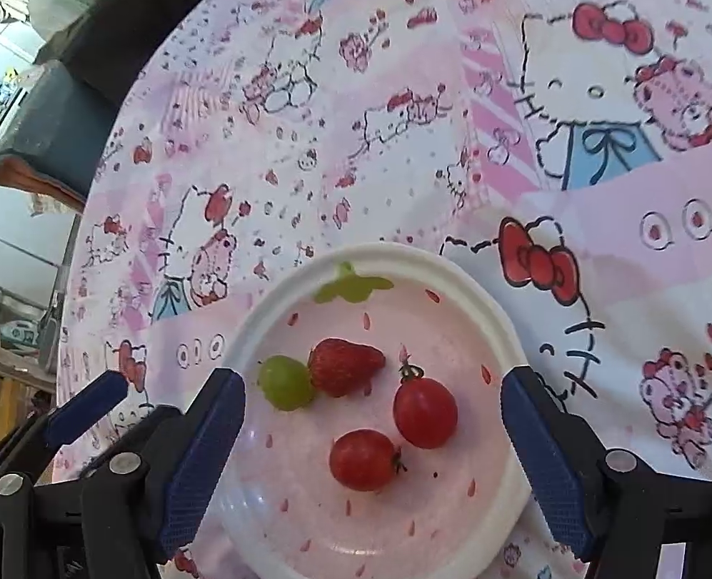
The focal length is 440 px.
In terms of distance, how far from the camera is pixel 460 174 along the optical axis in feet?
0.736

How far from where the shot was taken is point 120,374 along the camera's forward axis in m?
0.219

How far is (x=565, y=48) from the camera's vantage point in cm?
20.8

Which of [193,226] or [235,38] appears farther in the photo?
[235,38]

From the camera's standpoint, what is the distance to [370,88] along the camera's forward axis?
12.05 inches

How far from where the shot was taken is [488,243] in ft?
0.666

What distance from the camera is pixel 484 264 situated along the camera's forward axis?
0.672 ft

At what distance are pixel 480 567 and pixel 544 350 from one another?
0.097m

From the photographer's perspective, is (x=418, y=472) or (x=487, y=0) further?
(x=487, y=0)

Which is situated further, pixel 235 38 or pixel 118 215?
pixel 235 38

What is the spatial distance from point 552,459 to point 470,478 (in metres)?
0.120

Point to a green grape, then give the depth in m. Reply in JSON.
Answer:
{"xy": [285, 382], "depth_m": 0.243}

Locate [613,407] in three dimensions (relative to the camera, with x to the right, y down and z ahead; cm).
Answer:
(10.5, 5.0, 15.4)

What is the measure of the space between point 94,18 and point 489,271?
724mm

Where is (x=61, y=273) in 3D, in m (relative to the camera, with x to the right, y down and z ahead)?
(-1.747, -0.065, 2.185)

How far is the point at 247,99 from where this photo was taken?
39.1 cm

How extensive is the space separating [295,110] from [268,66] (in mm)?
98

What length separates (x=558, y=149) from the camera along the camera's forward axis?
19.5cm
